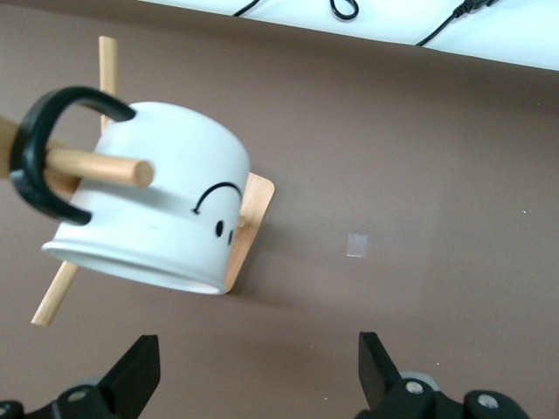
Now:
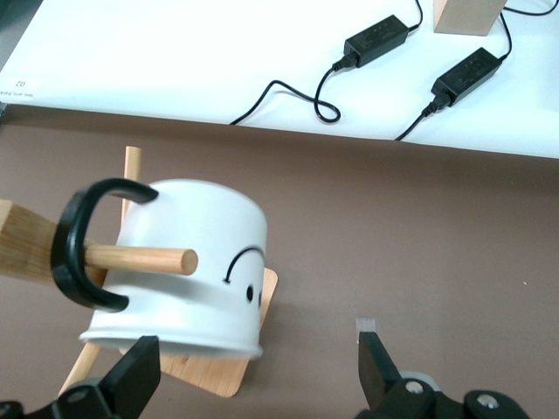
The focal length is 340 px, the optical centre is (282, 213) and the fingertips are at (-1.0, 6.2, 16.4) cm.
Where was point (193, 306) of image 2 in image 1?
[158, 230]
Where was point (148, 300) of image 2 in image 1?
[112, 218]
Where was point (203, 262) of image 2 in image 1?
[172, 187]
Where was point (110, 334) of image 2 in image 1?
[73, 247]
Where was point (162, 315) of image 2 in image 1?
[125, 235]
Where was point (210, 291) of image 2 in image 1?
[177, 217]
